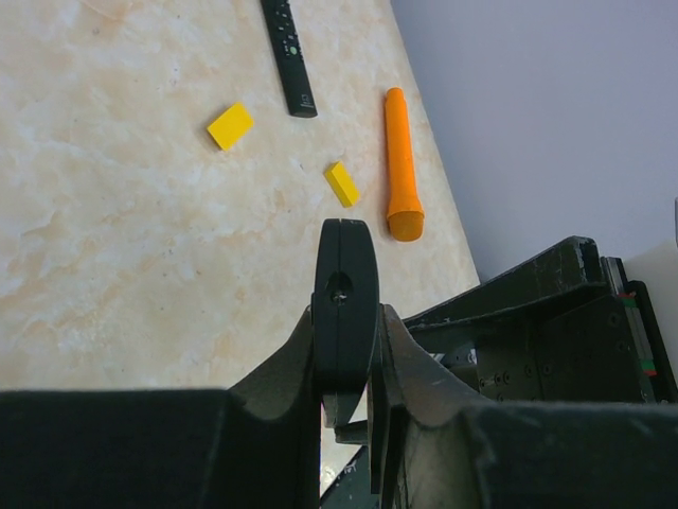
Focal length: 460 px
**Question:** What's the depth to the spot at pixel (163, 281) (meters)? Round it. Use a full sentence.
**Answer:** The spot at pixel (163, 281) lies at roughly 0.35m from the camera.

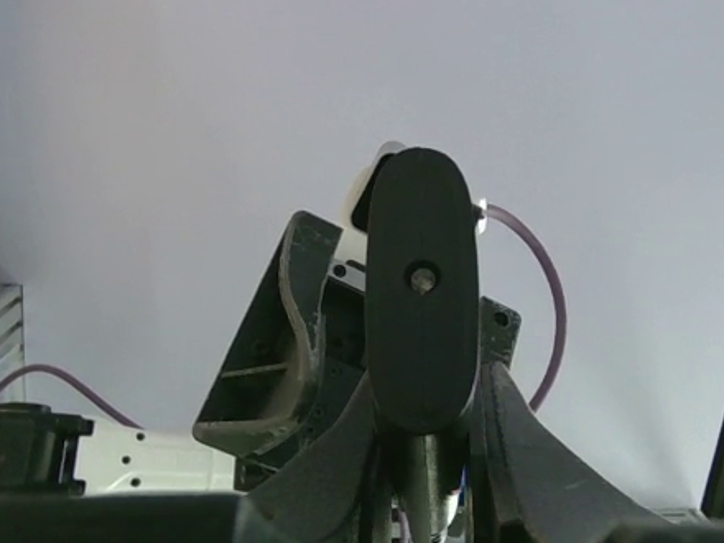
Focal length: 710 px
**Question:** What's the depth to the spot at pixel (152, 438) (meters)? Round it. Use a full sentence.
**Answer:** The spot at pixel (152, 438) lies at roughly 0.59m from the camera.

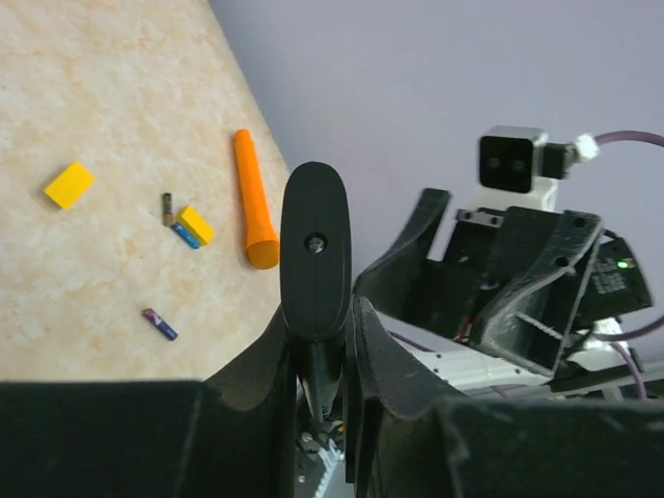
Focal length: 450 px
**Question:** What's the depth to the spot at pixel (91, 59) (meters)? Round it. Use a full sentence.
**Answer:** The spot at pixel (91, 59) lies at roughly 0.52m from the camera.

